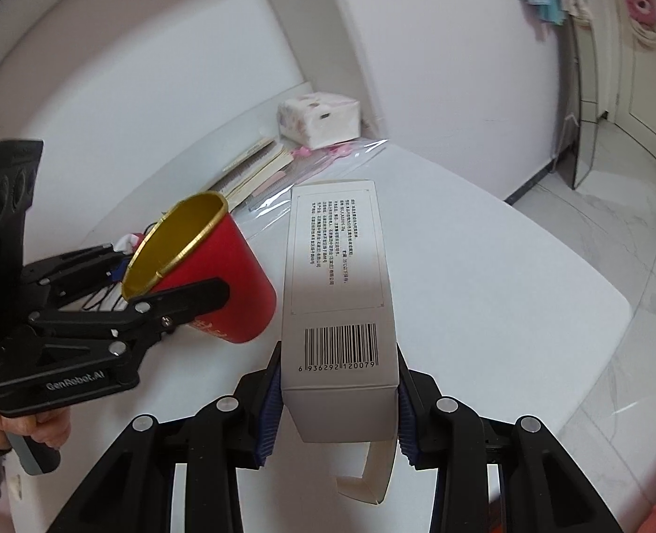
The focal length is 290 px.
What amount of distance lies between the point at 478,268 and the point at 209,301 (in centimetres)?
22.0

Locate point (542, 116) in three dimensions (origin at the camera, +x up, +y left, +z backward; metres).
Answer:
(0.691, -0.962, -0.905)

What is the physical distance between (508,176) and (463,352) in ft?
3.76

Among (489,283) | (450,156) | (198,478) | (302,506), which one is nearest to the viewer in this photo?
(198,478)

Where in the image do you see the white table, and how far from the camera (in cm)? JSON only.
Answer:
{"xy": [498, 289], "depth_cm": 21.7}

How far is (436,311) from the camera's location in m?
0.23

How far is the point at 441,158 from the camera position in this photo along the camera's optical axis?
777 mm

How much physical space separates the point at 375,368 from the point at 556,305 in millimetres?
200

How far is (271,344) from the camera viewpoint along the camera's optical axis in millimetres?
260

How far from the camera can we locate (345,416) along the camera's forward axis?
99 mm

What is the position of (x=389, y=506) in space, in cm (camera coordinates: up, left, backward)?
(-16.4, -4.2, -14.4)

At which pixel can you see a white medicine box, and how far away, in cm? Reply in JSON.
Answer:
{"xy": [339, 298], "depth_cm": 10.7}

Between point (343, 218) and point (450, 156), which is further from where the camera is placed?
point (450, 156)

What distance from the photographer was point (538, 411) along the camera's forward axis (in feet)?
0.48

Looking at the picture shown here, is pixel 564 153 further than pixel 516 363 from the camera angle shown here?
Yes

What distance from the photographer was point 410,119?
0.65 metres

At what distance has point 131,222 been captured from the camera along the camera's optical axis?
44.5cm

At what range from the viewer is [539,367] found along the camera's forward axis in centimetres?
16.5

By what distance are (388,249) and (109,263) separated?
242mm
